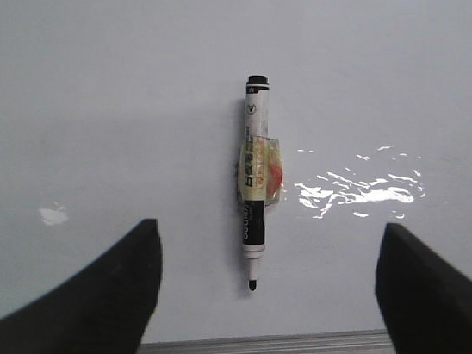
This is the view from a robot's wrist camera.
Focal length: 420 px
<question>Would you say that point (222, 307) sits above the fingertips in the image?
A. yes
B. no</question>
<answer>B.</answer>
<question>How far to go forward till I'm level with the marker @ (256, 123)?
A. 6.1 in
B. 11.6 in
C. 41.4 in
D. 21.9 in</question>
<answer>A.</answer>
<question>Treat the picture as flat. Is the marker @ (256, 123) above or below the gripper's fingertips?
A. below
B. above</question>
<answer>B.</answer>
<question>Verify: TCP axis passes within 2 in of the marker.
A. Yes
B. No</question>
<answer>A.</answer>
